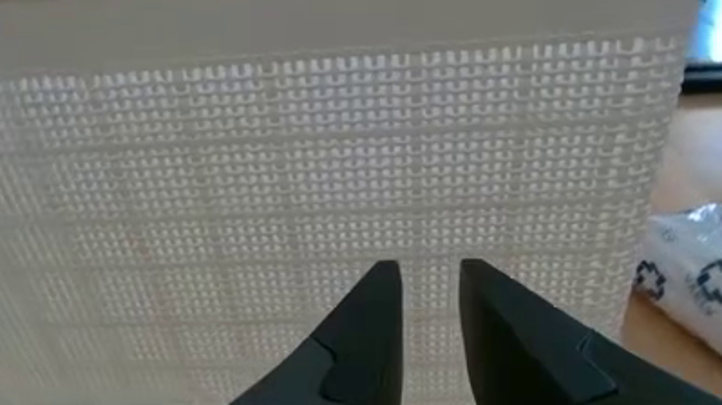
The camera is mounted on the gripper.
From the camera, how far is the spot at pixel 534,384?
Roughly 70 millimetres.

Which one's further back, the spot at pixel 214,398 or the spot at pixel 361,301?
The spot at pixel 214,398.

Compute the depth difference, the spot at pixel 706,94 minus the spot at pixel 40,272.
Roughly 508 millimetres.

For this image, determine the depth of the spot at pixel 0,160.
Roughly 196 millimetres.

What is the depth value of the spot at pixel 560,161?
Roughly 185 millimetres.

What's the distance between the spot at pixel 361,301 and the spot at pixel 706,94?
Roughly 794 millimetres.

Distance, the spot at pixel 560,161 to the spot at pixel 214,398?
Roughly 173 millimetres.

